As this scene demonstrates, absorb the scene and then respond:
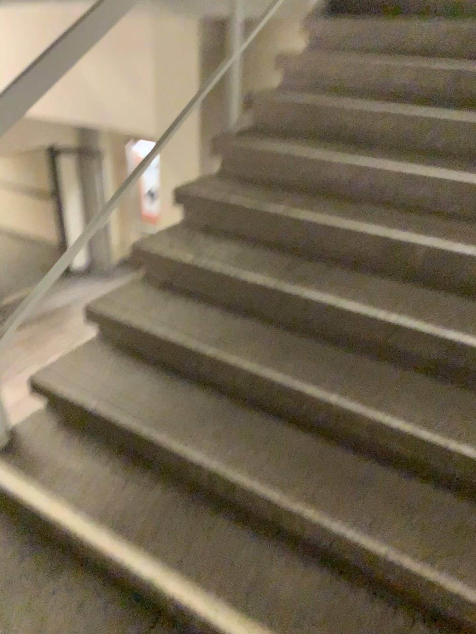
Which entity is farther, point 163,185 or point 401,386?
point 163,185

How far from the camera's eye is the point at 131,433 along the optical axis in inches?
65.0

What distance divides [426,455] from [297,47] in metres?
2.57

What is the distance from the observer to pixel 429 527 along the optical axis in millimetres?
1332

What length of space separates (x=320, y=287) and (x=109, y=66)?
3.24m

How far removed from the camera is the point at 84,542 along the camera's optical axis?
1495 millimetres

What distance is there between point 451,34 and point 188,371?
1.98 meters

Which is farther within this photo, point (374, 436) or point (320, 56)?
point (320, 56)

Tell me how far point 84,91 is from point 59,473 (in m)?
3.49

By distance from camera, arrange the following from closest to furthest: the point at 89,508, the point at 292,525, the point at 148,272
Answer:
the point at 292,525
the point at 89,508
the point at 148,272

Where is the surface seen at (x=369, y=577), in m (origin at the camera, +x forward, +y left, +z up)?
(1.33, -0.34, -0.68)

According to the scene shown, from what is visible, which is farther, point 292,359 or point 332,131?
point 332,131

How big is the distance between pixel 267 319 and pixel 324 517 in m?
0.71

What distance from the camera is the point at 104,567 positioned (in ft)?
4.83

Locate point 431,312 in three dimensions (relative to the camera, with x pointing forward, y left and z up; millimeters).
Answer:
(1646, -612, -6)

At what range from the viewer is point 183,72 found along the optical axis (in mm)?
3438

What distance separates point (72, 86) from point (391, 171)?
3.24 meters

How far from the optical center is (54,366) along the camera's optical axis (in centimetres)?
191

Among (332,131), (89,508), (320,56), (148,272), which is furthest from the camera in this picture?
(320,56)

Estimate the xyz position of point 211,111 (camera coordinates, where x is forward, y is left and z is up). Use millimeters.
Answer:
(3467, 174, 1318)

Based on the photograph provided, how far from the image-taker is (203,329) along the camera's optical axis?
1.84 metres

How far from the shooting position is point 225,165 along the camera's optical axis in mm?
2516

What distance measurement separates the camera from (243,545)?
143 centimetres
